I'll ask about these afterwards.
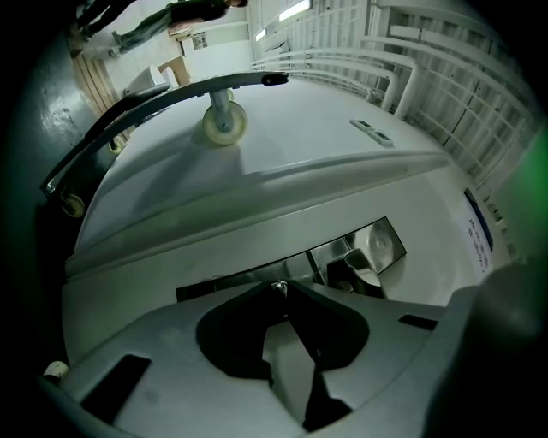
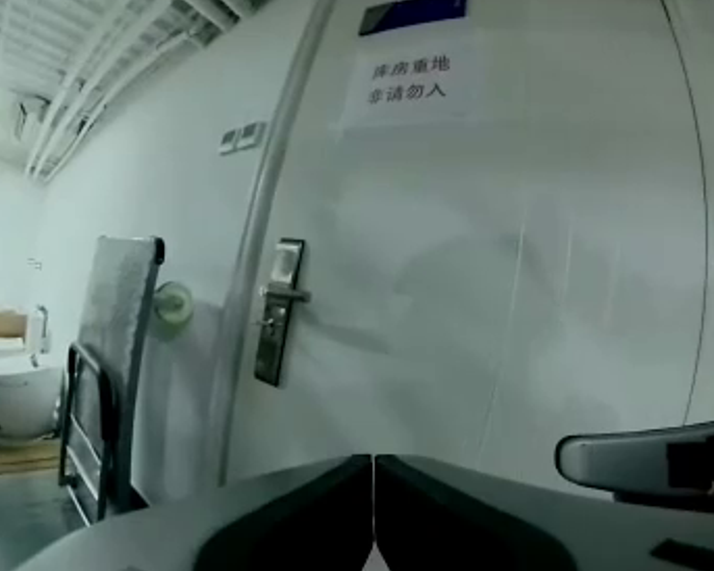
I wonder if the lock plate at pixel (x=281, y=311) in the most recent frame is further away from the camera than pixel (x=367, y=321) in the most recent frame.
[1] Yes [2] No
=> [1] Yes
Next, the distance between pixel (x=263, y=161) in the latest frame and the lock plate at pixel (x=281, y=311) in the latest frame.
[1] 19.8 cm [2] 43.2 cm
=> [2] 43.2 cm
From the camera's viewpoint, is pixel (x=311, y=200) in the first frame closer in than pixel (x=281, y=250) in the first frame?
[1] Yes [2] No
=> [2] No
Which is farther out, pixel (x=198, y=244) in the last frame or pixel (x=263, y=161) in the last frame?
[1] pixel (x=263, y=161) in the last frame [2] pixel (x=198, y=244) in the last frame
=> [2] pixel (x=198, y=244) in the last frame
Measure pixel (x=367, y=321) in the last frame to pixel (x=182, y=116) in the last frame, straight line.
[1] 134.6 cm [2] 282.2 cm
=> [1] 134.6 cm
